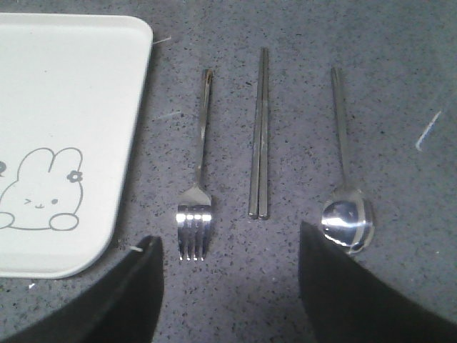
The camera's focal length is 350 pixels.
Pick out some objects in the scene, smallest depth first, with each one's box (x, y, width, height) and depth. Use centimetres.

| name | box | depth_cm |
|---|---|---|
| metal fork | [176, 69, 37, 192] | 25.4 |
| metal spoon | [321, 68, 54, 186] | 25.6 |
| metal chopstick | [248, 48, 20, 171] | 26.8 |
| white tray | [0, 14, 153, 264] | 32.8 |

